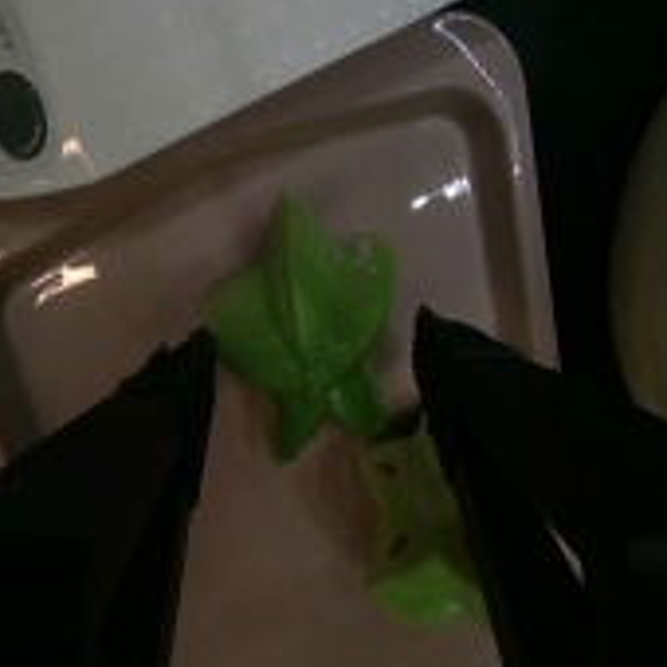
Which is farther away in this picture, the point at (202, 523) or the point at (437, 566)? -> The point at (202, 523)
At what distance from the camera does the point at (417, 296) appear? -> 183 millimeters
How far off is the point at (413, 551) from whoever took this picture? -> 172 millimeters
